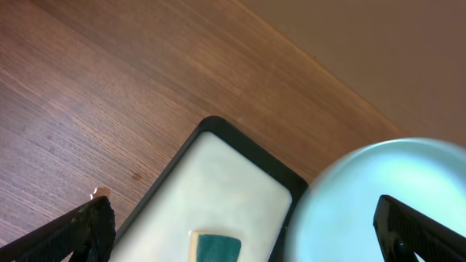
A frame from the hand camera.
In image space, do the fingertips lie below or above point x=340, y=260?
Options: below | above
above
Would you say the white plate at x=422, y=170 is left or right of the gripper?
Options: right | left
right
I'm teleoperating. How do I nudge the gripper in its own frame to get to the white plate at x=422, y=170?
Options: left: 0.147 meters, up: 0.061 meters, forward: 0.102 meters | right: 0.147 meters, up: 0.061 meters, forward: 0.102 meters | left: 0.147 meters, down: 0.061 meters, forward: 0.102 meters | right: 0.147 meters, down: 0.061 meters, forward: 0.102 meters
right: 0.147 meters, down: 0.061 meters, forward: 0.102 meters
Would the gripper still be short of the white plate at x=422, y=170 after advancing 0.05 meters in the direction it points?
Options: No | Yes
Yes
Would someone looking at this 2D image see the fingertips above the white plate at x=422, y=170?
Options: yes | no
no
